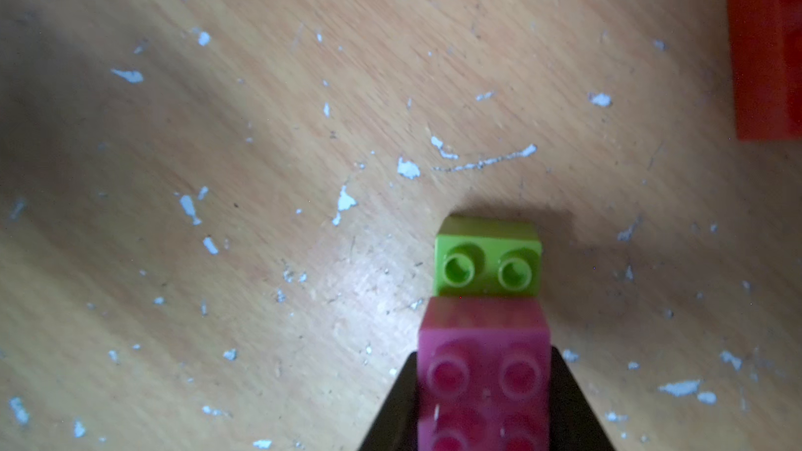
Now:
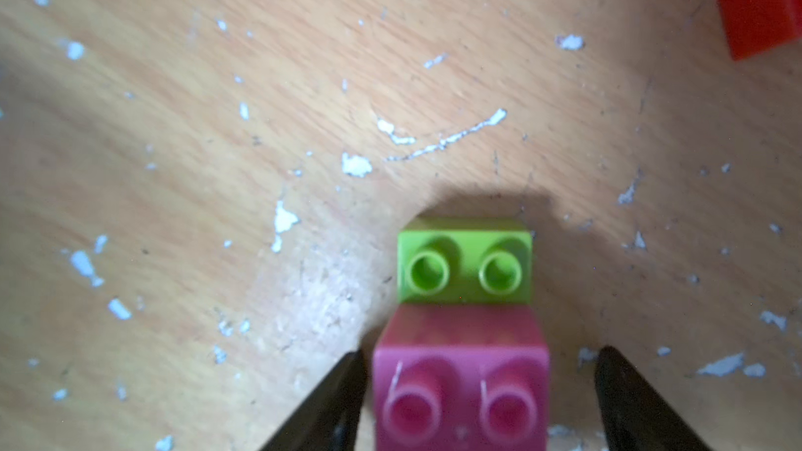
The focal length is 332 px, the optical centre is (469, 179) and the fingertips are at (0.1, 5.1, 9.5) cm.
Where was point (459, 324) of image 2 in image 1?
[482, 311]
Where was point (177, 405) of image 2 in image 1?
[244, 327]
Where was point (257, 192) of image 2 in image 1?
[327, 175]
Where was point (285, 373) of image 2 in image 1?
[328, 320]
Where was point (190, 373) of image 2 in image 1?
[256, 305]
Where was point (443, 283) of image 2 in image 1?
[469, 279]
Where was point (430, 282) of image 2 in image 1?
[459, 277]
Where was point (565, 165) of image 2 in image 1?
[578, 200]
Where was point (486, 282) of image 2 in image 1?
[503, 280]
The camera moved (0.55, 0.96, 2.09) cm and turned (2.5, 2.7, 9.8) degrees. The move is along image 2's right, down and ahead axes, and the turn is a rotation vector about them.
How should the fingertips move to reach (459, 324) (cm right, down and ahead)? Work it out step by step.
Match in image 1: (482, 311)
Lens distortion: small, but non-square pixels can throw off triangulation
Estimated depth ≈ 7.5 cm
Right of the camera ≈ -0.3 cm
Down from the camera ≈ 3.1 cm
From the fingertips = (right, down, depth) - fingertips = (-0.3, 3.1, 7.5) - (0.1, 5.1, 9.5) = (-0.4, -2.0, -2.0) cm
Between the fingers? no
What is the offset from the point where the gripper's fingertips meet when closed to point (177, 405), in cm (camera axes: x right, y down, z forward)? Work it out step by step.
Match in image 1: (244, 327)
Lens distortion: small
Without the rotation = (244, 327) rotated by (-2.5, -2.7, -9.8) degrees = (247, 390)
Shift in x = 247 - 177 = 70 px
Pixels from centre = 247 - 469 = -222 px
Depth = (focal length · move right - pixels from centre · move ahead) / shift = (332 · 0.55 - (-222) · 2.09) / 70 = (182.6 - (-463.98)) / 70 = 646.58 / 70 = 9.2 cm
Right of the camera ≈ -8.2 cm
Down from the camera ≈ 5.9 cm
From the fingertips = (right, down, depth) - fingertips = (-8.2, 5.9, 9.2) - (0.1, 5.1, 9.5) = (-8.3, 0.8, -0.3) cm
Between the fingers? no
